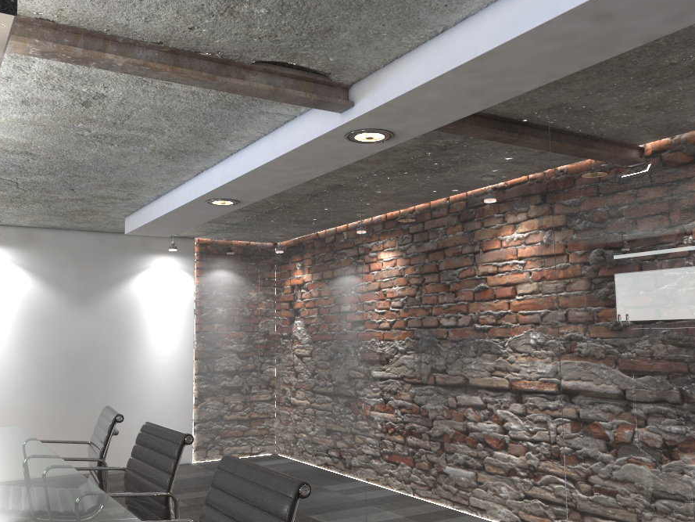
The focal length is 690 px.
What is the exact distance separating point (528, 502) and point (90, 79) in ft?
8.22

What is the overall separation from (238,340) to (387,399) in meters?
2.15

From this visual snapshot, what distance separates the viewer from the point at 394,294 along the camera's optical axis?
3931mm

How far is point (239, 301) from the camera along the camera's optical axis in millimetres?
5772

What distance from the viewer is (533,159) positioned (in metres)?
3.10

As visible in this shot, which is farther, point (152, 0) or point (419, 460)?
point (419, 460)

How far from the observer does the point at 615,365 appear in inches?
106

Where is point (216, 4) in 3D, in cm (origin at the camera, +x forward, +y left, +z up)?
(203, 39, 76)

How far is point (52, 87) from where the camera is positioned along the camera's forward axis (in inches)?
105

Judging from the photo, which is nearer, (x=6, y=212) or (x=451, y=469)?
(x=451, y=469)

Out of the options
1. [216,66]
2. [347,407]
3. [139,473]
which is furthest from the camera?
[347,407]

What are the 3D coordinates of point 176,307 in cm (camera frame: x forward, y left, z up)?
(660, 164, -45)

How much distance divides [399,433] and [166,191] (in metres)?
2.20

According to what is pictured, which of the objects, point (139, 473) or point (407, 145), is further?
point (407, 145)

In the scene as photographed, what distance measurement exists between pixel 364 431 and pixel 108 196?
2.37m

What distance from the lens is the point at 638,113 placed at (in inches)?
105

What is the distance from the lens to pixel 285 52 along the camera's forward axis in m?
2.39

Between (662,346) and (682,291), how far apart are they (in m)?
0.21

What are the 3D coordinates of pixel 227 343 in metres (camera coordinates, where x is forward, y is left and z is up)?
(5.95, 1.04, -0.71)

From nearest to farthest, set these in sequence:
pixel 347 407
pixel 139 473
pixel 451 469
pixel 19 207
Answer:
pixel 139 473
pixel 451 469
pixel 347 407
pixel 19 207

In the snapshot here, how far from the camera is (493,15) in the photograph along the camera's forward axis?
2060 mm

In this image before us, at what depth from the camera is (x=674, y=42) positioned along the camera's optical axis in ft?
7.79

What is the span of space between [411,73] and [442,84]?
0.40 ft
